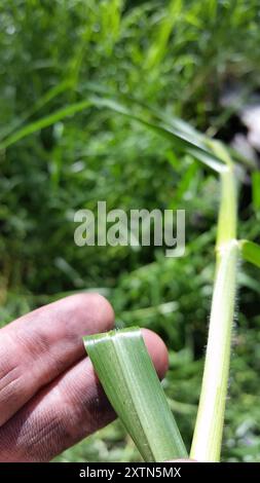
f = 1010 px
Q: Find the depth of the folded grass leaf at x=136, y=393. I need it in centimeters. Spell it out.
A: thirty-one centimetres
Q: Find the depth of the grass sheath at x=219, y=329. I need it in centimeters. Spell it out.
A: thirty-three centimetres
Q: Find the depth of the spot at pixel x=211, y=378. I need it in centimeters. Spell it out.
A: thirty-two centimetres
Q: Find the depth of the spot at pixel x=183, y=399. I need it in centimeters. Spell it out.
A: forty-eight centimetres
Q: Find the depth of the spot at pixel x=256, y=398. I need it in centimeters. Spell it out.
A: forty-eight centimetres
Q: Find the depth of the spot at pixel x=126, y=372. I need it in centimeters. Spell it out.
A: thirty-two centimetres
